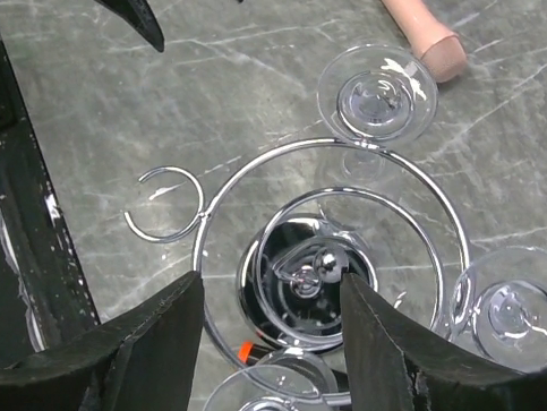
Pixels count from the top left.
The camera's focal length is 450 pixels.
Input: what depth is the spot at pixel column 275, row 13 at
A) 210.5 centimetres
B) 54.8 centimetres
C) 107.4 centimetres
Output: B)
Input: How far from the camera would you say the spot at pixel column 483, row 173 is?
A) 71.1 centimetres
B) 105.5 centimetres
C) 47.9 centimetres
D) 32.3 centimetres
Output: C)
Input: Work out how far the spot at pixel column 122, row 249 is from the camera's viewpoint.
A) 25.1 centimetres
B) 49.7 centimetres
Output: B)
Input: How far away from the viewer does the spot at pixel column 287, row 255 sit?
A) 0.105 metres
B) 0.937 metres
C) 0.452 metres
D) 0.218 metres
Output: C)
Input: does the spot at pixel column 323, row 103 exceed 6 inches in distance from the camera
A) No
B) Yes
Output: B)
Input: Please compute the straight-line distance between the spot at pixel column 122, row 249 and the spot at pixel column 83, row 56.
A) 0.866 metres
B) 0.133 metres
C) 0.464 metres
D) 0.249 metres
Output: D)
